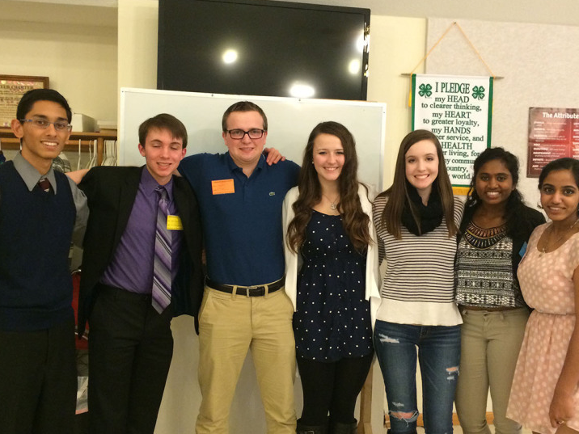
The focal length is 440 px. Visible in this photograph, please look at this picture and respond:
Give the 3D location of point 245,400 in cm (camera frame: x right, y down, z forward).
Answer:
(-27, 111, 267)

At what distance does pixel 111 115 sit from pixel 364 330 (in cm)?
248

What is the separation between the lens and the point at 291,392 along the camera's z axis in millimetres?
2007

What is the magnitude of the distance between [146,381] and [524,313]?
164cm

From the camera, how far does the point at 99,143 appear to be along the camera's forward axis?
289cm

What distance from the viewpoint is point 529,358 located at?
174 cm

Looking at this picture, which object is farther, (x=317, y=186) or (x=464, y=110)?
(x=464, y=110)

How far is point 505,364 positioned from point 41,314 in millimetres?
1815

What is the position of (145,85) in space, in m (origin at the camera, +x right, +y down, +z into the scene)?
(-0.87, -0.80, 2.66)

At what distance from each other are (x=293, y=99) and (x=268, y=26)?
0.48 meters

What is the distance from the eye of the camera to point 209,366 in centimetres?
197

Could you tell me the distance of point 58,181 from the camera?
5.48 feet

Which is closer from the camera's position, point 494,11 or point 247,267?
point 247,267

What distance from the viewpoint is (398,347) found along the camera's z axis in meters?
1.91

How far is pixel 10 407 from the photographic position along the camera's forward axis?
1.51 m

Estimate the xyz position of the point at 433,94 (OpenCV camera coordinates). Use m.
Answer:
(0.94, -0.81, 2.91)

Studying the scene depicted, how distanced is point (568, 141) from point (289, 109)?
1998mm

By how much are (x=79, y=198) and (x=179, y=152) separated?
443mm

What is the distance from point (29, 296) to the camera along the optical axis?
1520 millimetres

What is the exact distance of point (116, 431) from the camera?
1872 mm

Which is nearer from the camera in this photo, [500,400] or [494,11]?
[500,400]
